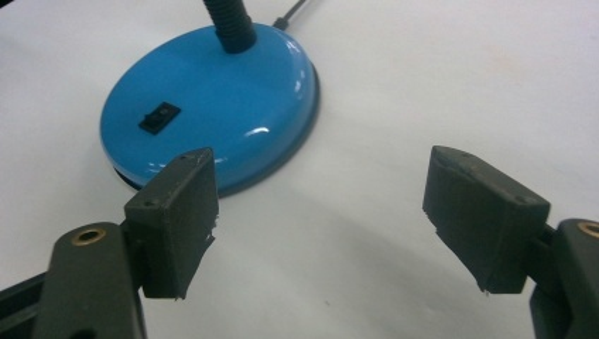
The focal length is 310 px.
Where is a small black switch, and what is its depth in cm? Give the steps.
Location: (163, 115)
Opposite edges: (146, 130), (171, 105)
Span in the image = √((171 - 146)² + (130 - 105)²) = 35 px
Actual span ≈ 2.0 cm
Depth = focal length × actual span / span in the image = 310 × 2.0 / 35 = 17.7 cm
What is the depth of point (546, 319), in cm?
6.3
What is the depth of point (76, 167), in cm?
20.1
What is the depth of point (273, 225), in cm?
15.3
